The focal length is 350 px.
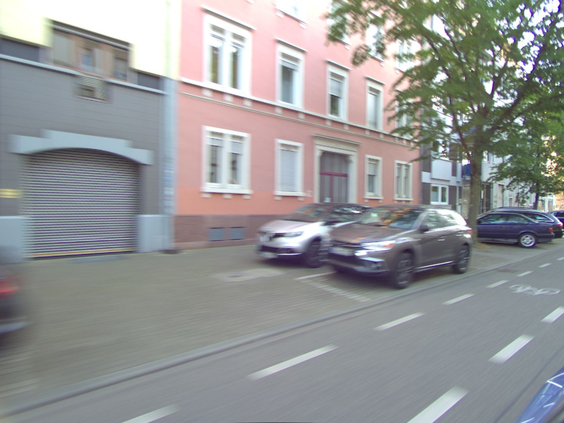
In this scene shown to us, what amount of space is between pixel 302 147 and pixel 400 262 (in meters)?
8.33

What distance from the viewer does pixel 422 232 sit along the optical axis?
23.7 ft

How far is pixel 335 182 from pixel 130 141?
10304 millimetres

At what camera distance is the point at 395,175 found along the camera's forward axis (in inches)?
734

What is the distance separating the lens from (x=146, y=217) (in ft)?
32.8

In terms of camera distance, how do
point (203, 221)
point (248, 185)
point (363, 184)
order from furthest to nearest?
1. point (363, 184)
2. point (248, 185)
3. point (203, 221)

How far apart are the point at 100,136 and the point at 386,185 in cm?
1358

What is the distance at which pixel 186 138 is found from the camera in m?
10.8

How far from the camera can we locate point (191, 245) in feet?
35.8

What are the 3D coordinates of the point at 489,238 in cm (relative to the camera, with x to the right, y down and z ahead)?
(874, 108, 1490)

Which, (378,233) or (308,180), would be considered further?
(308,180)

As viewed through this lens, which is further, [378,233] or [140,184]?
[140,184]

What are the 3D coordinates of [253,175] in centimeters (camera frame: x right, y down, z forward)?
(-101, -125, 1255)

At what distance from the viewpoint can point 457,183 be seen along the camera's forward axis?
23789 mm

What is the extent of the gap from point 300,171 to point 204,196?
14.6 feet

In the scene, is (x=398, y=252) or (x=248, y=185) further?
(x=248, y=185)

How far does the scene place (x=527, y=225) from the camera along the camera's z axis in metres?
14.3

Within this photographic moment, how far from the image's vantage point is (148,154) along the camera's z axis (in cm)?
1004

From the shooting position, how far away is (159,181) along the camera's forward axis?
10301 mm

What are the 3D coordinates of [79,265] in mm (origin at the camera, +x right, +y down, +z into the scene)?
(-4593, 1184, 7878)

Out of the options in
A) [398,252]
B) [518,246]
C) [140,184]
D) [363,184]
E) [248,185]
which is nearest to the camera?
[398,252]

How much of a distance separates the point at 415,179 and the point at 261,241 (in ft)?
46.0

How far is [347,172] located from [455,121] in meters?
5.06
